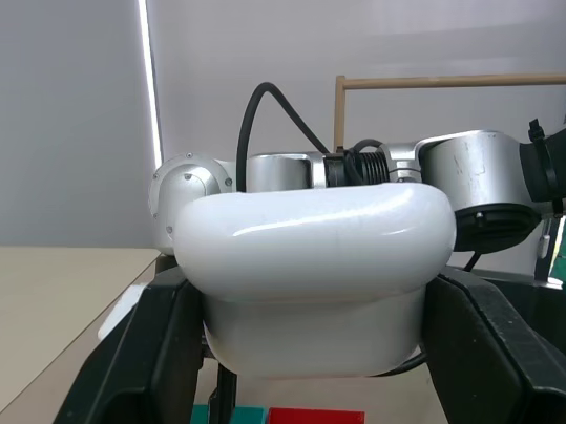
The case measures 45 millimeters across.
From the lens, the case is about 75 millimeters away.
